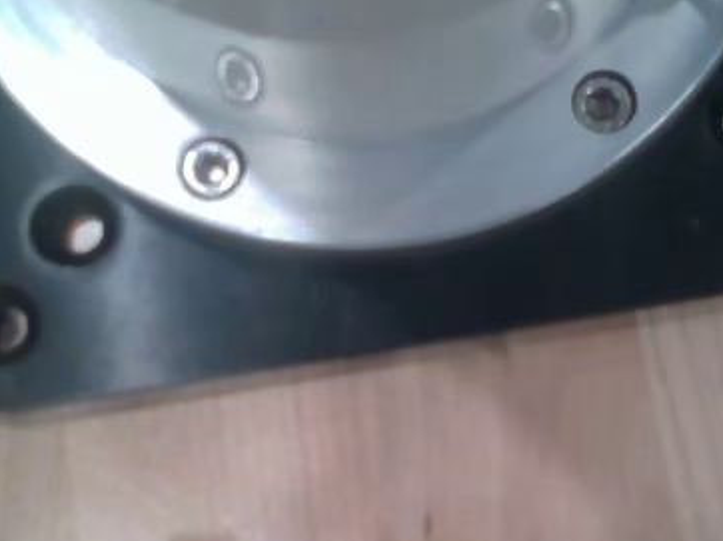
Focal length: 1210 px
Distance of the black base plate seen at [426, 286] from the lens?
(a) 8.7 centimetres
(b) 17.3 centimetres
b
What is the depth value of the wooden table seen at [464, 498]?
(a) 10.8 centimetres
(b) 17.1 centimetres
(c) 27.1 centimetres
b
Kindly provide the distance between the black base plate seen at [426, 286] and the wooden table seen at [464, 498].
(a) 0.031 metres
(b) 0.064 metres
a
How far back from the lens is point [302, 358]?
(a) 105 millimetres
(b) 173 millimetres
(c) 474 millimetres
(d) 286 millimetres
b
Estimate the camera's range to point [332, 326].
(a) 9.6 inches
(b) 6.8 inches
b
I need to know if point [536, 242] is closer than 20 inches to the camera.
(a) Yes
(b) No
a
